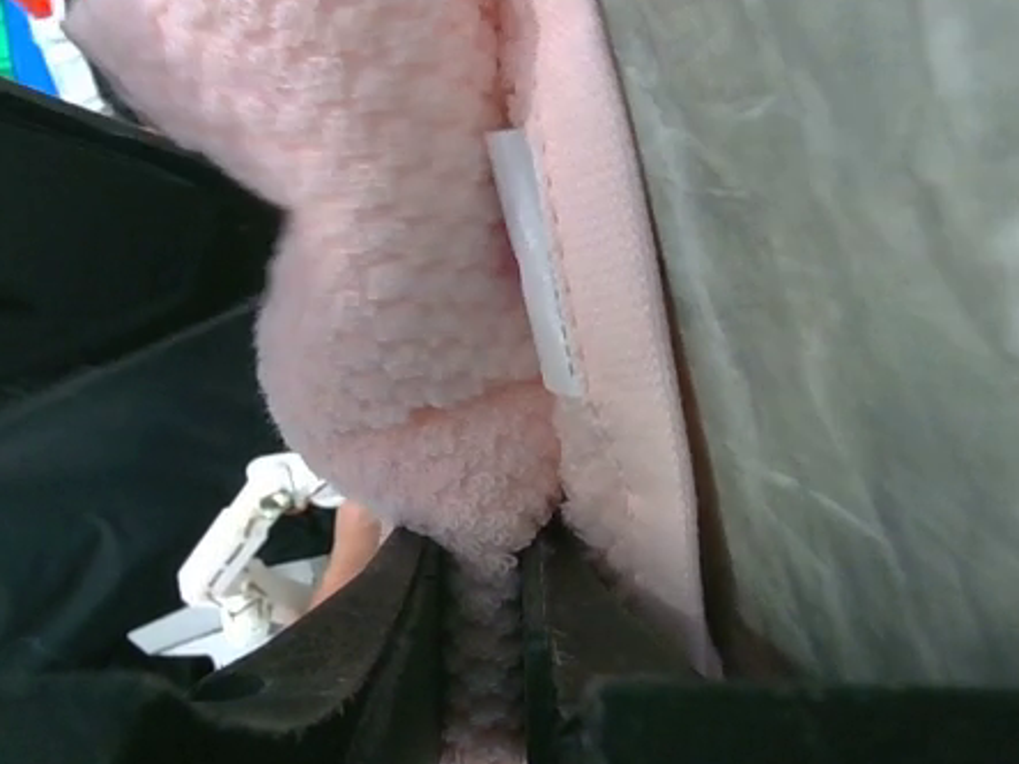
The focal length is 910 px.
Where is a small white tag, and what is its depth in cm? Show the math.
Position in the image: (514, 159)
Opposite edges: (506, 132), (567, 394)
Size in the image = √((567 - 506)² + (394 - 132)²) = 269 px
Actual size ≈ 3.1 cm
Distance from the camera = focal length × actual size / size in the image = 910 × 3.1 / 269 = 10.5 cm
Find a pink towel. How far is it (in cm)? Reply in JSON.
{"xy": [330, 21], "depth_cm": 9.9}
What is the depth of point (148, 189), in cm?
10.7
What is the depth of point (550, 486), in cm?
11.9
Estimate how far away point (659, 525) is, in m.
0.10
